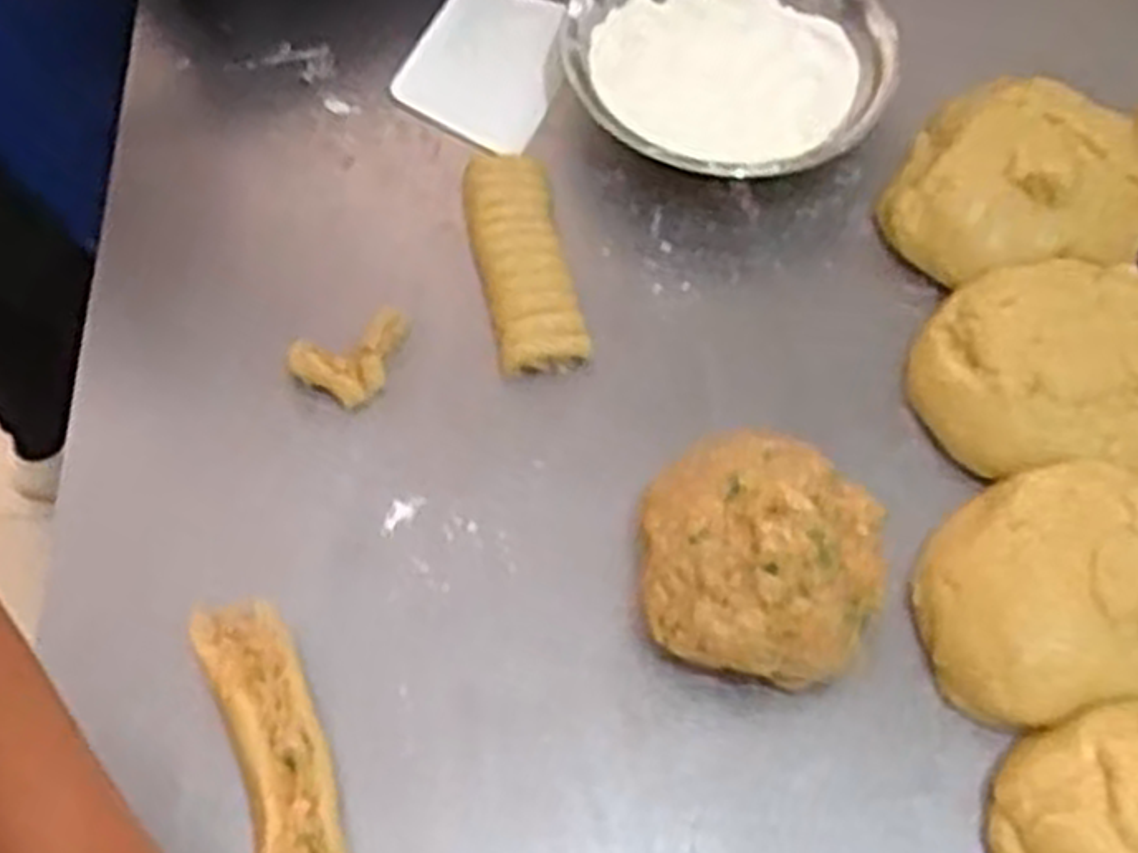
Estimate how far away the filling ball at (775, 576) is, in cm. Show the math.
Opposite edges: (759, 431), (759, 683)
True size ≈ 12.0 cm
Apparent size = 683 - 431 = 252 px
Focal length ≈ 1290 px
Distance = focal length * true size / apparent size = 1290 * 12.0 / 252 = 61.4 cm
